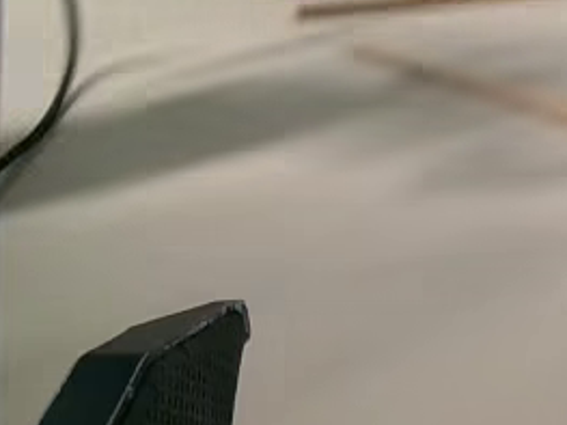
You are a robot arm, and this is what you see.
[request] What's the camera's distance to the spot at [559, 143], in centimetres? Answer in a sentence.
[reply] The spot at [559, 143] appears at a camera distance of 37.9 cm.
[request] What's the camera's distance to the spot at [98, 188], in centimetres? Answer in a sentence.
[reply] In camera coordinates, the spot at [98, 188] has a depth of 38.5 cm.
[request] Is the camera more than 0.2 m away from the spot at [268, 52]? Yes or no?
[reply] Yes
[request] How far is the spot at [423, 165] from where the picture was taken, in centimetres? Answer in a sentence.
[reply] The estimated depth of the spot at [423, 165] from the camera is 37.7 cm.
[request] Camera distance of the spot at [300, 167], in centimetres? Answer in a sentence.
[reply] The camera is separated from the spot at [300, 167] by 38.4 cm.
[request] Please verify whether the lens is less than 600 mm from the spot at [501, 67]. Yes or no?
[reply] Yes
